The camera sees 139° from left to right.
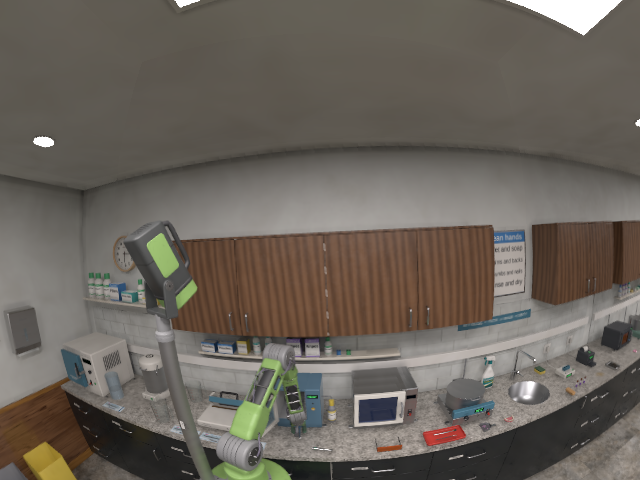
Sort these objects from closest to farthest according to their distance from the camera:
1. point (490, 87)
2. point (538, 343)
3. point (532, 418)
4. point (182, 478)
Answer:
point (490, 87), point (532, 418), point (182, 478), point (538, 343)

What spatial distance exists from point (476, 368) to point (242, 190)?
2.172m

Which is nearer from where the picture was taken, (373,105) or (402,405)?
(373,105)

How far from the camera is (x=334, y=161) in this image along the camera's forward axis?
1.686m

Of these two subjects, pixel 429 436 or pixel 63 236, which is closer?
pixel 429 436

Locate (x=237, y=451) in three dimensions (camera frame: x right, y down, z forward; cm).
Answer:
(-26.5, 67.9, 62.4)

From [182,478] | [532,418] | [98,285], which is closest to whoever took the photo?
[532,418]

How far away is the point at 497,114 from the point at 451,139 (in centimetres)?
43.3

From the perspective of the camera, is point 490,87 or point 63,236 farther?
point 63,236

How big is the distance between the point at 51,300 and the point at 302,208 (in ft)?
7.820

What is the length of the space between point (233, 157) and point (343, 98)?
99.5 cm

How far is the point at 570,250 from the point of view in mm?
1259

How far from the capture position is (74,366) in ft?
4.175

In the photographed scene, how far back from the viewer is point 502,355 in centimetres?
157.5

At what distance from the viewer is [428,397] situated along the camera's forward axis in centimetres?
153.0

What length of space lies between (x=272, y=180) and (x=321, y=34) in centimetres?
115.4

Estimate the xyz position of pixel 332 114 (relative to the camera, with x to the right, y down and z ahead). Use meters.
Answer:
(0.062, -0.621, 1.202)

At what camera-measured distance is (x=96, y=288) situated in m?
1.677

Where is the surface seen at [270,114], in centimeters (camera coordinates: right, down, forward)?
(-24.0, -60.7, 116.0)

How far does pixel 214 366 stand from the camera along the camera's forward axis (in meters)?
1.695

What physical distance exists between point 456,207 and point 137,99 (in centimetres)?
191.8

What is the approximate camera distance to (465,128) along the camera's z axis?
50.95 inches

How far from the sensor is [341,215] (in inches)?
66.18
